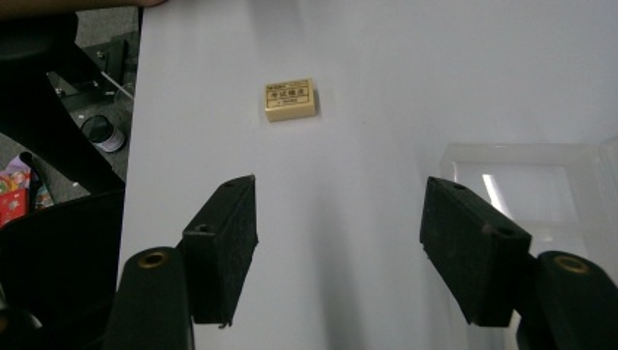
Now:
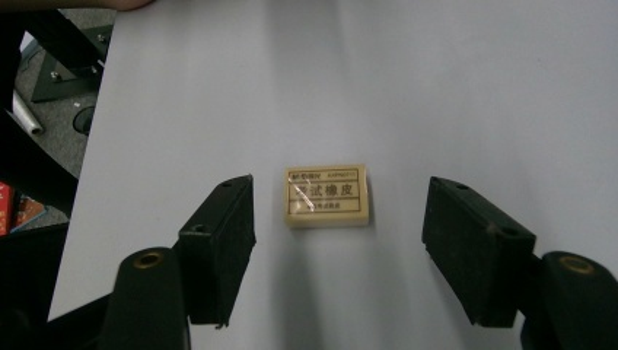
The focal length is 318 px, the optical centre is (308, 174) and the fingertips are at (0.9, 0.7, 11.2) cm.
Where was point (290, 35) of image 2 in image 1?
[265, 16]
